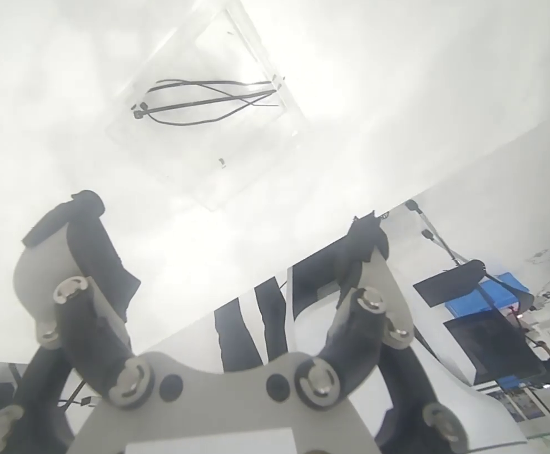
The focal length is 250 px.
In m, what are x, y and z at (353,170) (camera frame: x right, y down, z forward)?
(0.075, -0.059, 0.265)

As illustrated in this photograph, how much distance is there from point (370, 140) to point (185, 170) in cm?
17.1

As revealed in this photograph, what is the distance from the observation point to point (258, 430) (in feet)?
0.199

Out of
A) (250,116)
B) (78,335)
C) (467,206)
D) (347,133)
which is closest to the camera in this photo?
(78,335)

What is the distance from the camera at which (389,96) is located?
0.706 ft

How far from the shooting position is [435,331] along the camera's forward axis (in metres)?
0.392

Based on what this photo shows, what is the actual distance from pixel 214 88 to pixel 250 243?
182mm

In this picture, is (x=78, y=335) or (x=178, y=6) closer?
(x=78, y=335)

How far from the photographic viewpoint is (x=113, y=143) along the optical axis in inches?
6.33

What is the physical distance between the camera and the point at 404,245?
2.062 metres

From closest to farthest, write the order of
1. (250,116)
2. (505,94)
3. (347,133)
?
(250,116)
(347,133)
(505,94)

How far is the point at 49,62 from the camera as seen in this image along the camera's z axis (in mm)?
116

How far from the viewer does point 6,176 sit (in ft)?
0.488

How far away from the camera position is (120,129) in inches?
6.13

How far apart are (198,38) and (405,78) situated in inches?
6.38

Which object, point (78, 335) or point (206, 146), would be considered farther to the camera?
point (206, 146)

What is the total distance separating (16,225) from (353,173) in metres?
0.319

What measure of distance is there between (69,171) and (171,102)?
0.318 ft

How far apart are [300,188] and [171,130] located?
0.139 m

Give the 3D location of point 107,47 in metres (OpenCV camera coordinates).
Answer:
(-0.098, -0.105, 0.122)

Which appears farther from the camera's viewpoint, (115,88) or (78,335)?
(115,88)

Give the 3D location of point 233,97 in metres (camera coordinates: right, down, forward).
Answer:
(-0.031, -0.094, 0.169)

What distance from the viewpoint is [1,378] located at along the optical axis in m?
1.779
